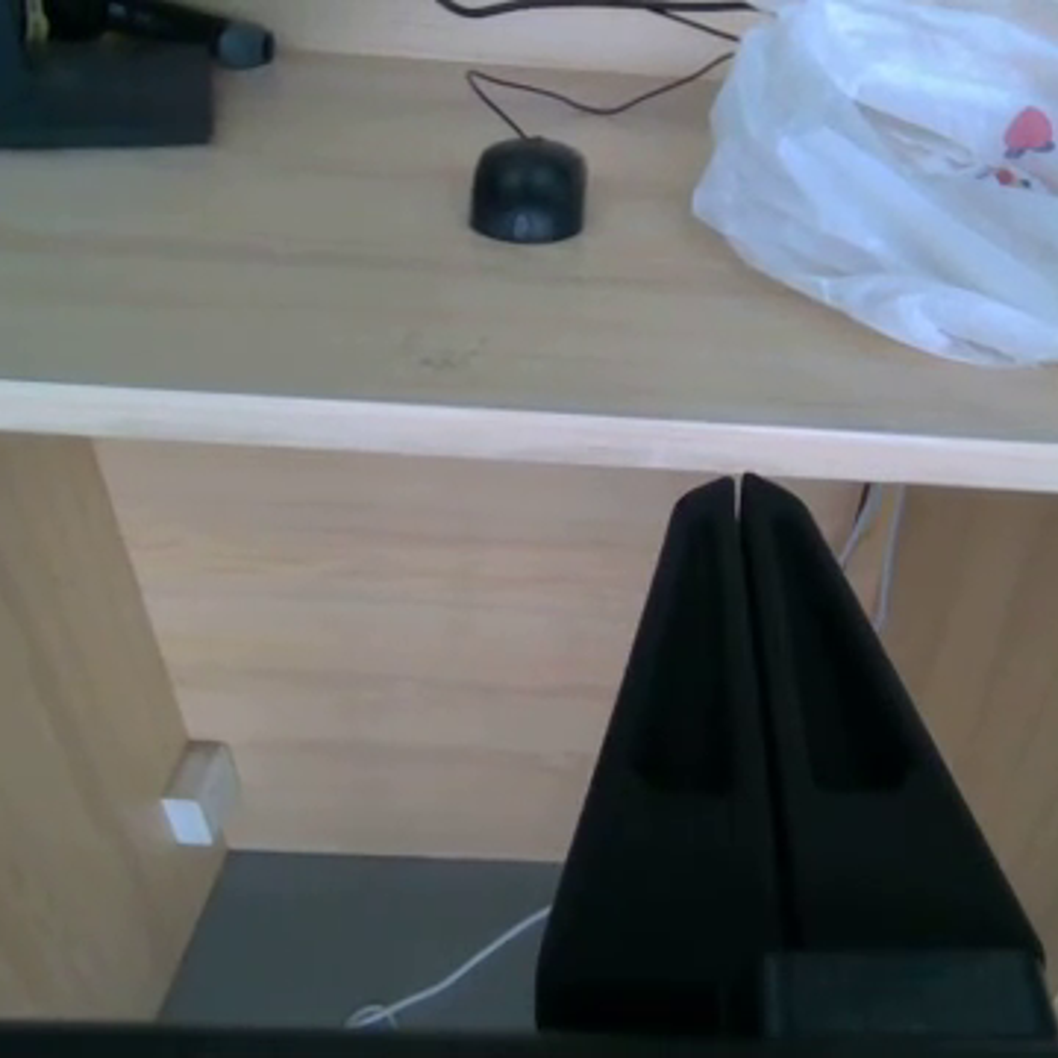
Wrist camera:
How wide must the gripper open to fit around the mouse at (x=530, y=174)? 2.0 inches
